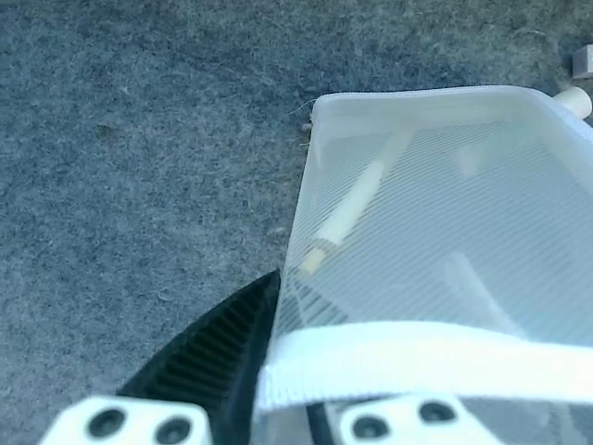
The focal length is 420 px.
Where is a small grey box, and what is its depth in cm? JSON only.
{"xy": [584, 56], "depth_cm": 23.6}
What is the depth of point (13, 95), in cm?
26.6
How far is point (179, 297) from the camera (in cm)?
27.5
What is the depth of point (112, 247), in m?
0.274
